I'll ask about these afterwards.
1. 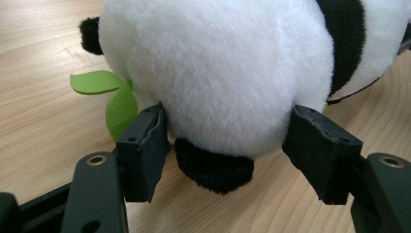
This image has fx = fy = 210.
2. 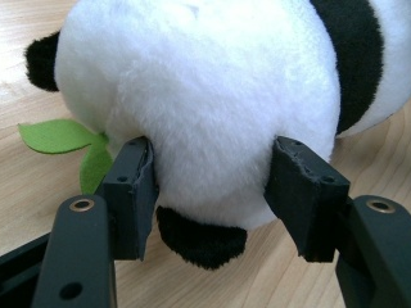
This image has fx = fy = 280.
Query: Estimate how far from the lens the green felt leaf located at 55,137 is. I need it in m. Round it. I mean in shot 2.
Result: approximately 0.16 metres
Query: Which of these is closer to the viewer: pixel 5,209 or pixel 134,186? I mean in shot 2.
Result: pixel 134,186
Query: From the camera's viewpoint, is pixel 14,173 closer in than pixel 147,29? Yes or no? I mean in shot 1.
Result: no
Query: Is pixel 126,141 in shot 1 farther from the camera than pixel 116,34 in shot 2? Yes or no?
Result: no
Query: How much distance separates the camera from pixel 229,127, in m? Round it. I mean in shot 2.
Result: approximately 0.10 metres
